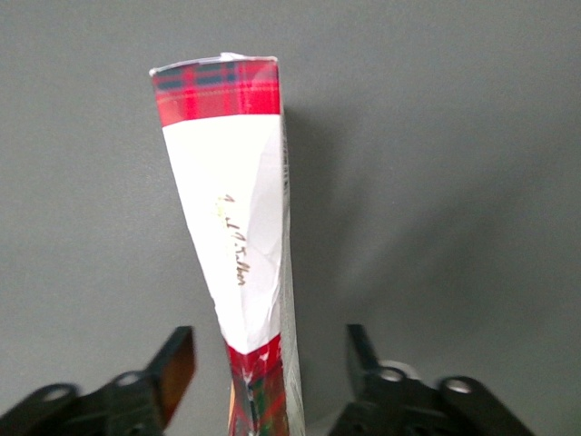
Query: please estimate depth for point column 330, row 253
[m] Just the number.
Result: 0.222
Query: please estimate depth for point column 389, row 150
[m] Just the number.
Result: 0.212
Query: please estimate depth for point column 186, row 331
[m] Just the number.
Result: 0.146
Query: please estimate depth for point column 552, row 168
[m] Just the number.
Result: 0.213
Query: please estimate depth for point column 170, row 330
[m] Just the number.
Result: 0.232
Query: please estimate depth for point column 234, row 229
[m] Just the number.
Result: 0.105
